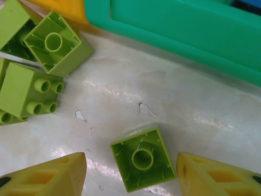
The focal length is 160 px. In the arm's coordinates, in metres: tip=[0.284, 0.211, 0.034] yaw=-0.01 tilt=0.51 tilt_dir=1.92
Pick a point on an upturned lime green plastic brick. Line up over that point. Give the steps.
Upturned lime green plastic brick: at (142, 161)
Spot straight below the gripper: (133, 156)
Error right in the picture ≈ 0.005 m
Error up in the picture ≈ -0.004 m
Picture right, in the arm's axes = (cos(yaw), sin(yaw)) = (cos(-0.01), sin(-0.01)) = (1.000, -0.010)
Picture up, in the arm's axes = (-sin(yaw), cos(yaw)) = (0.010, 1.000)
Move = error right × picture right + error up × picture up = 0.005 × (1.000, -0.010) + (-0.004) × (0.010, 1.000) = (0.005, -0.004) m
Goal = tip + move = (0.284, 0.211) + (0.005, -0.004) = (0.289, 0.207) m
Distance to move = √(0.005² + (-0.004)²) = 0.006 m
Already lined up (within 0.02 m)? 0.006 < 0.02, so yes
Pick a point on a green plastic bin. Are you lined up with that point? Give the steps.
Green plastic bin: at (184, 24)
Spot straight below the gripper: (133, 156)
Error right in the picture ≈ 0.027 m
Error up in the picture ≈ 0.069 m
Picture right, in the arm's axes = (cos(yaw), sin(yaw)) = (cos(-0.01), sin(-0.01)) = (1.000, -0.010)
Picture up, in the arm's axes = (-sin(yaw), cos(yaw)) = (0.010, 1.000)
Move = error right × picture right + error up × picture up = 0.027 × (1.000, -0.010) + 0.069 × (0.010, 1.000) = (0.028, 0.069) m
Goal = tip + move = (0.284, 0.211) + (0.028, 0.069) = (0.312, 0.280) m
Distance to move = √(0.028² + 0.069²) = 0.074 m
Lined up (within 0.02 m)? 0.074 ≥ 0.02, so no
